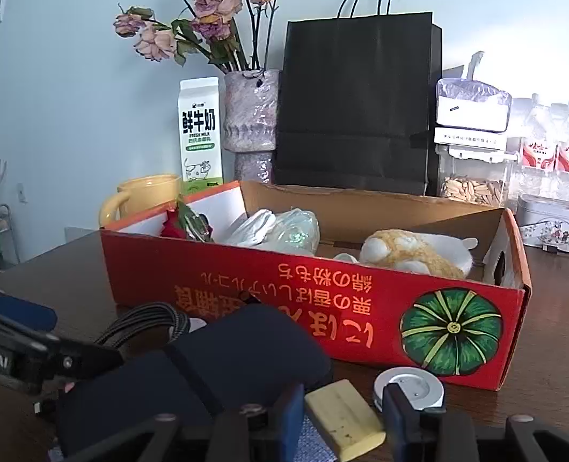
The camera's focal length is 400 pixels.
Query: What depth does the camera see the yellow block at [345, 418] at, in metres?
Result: 0.121
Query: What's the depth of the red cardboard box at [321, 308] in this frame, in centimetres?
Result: 24.2
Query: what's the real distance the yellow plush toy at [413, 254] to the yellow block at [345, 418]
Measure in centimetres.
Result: 19.2
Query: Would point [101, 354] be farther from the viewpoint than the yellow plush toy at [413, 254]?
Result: no
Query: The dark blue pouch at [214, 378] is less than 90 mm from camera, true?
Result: no
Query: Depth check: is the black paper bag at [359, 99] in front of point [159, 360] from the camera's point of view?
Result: no
